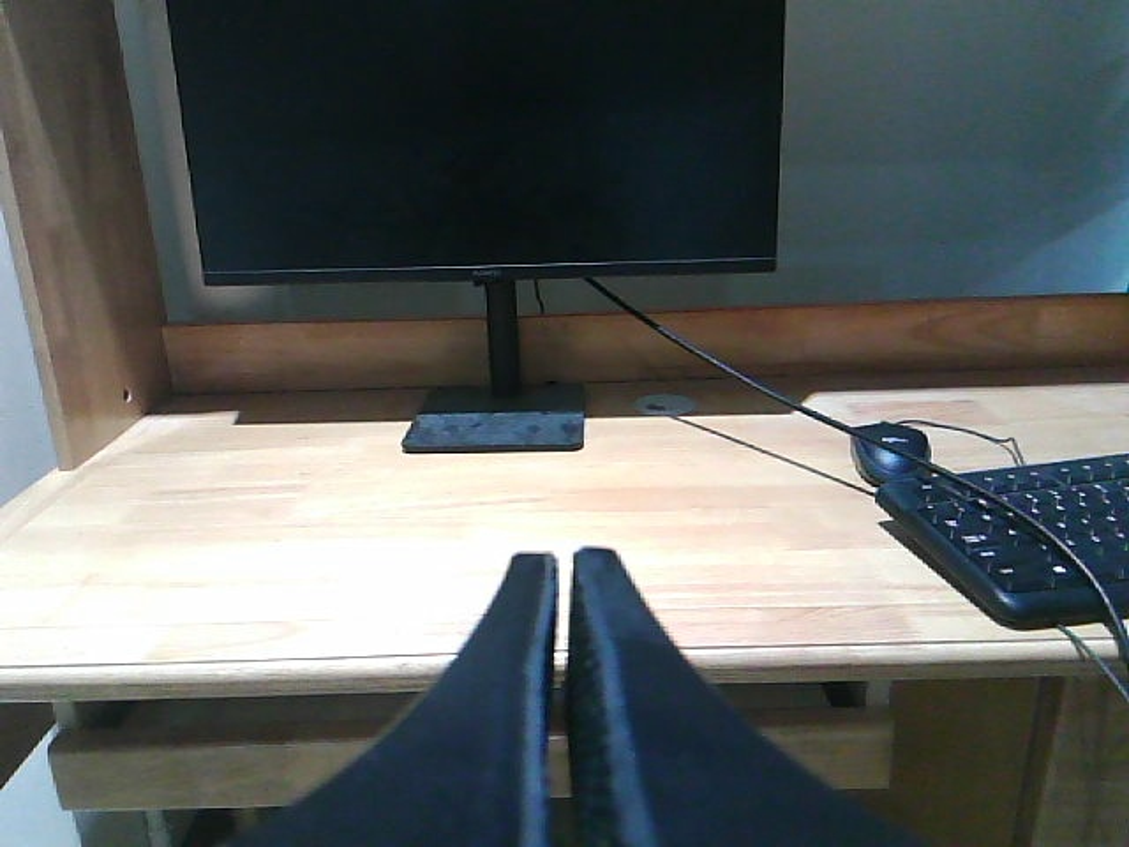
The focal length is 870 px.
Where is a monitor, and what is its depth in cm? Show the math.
Position in the image: (477, 131)
Endpoints: (196, 225), (777, 225)
Span in pixels = 777 - 196 = 581 px
Actual span ~ 53.8 cm
Distance = focal length * actual span / span in pixels = 870 * 53.8 / 581 = 80.6 cm
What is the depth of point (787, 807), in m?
0.063
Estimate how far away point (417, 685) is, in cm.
52.2
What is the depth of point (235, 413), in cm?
93.4
